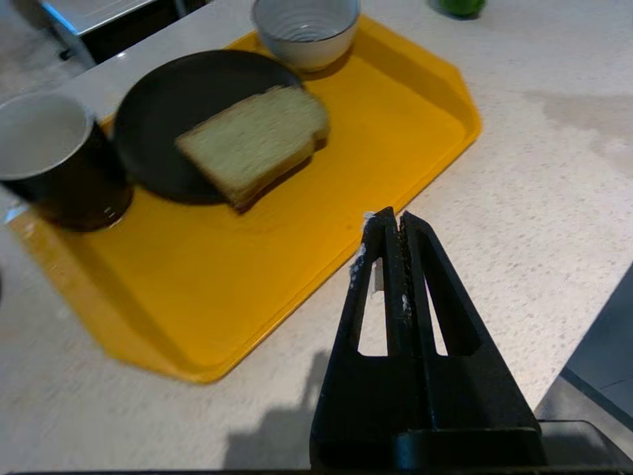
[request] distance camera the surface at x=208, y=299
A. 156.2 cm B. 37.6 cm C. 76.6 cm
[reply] B. 37.6 cm
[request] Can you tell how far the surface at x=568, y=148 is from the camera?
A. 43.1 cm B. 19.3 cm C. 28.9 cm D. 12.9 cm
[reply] A. 43.1 cm
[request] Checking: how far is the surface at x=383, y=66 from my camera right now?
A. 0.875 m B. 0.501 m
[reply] B. 0.501 m
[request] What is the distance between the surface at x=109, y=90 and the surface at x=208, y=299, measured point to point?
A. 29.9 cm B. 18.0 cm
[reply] A. 29.9 cm
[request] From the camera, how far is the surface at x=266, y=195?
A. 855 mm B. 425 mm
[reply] B. 425 mm
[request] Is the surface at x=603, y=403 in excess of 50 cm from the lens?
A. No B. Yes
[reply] B. Yes
